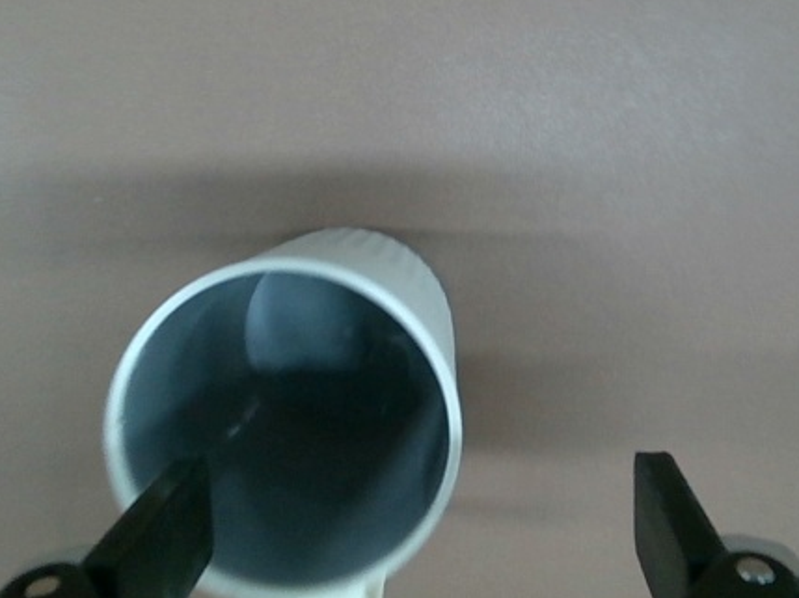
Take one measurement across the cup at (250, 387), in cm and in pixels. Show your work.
Actual span ≈ 7.8 cm
Edges: (142, 328), (447, 497)
Span in pixels = √((447 - 142)² + (497 - 328)²) = 349 px
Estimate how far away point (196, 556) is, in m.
0.141
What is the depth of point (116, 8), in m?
0.235
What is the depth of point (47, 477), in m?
0.246
